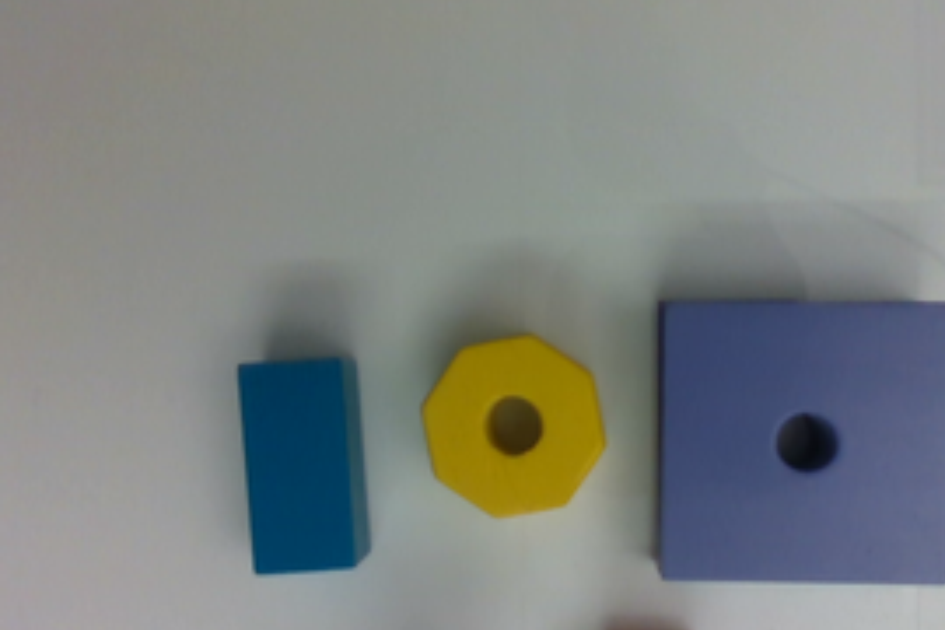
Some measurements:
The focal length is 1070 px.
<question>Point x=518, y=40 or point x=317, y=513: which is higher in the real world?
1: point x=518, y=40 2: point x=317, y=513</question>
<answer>2: point x=317, y=513</answer>
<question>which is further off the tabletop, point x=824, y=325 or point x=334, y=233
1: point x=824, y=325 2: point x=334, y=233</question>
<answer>1: point x=824, y=325</answer>
